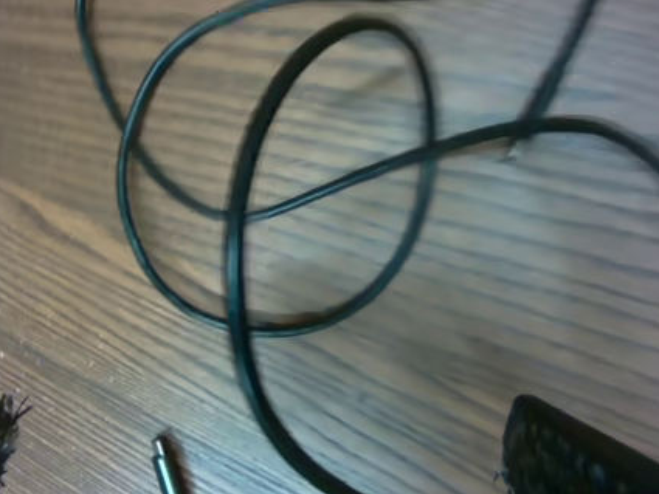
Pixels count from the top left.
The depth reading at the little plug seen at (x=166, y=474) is two hundred twenty-two millimetres.
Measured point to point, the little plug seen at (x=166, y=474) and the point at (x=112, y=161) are one hundred forty-six millimetres apart.
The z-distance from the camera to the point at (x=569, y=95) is one hundred ninety-two millimetres.
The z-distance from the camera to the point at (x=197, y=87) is two hundred fourteen millimetres.
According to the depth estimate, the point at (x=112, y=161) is two hundred twenty-two millimetres from the camera.
